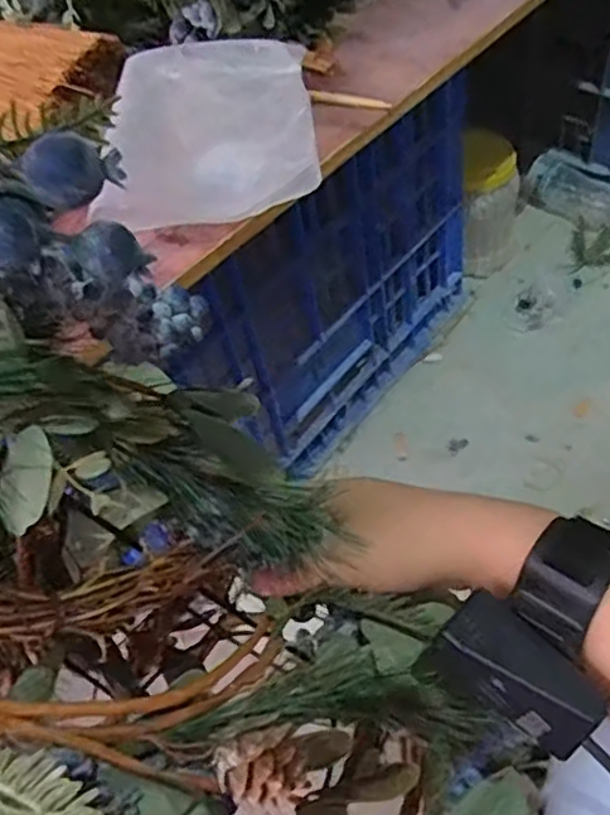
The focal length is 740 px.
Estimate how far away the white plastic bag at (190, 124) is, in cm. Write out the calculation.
Opposite edges: (105, 136), (316, 136)
True size ≈ 15.2 cm
Apparent size = 316 - 105 = 211 px
Distance from the camera = focal length * true size / apparent size = 740 * 15.2 / 211 = 53.3 cm
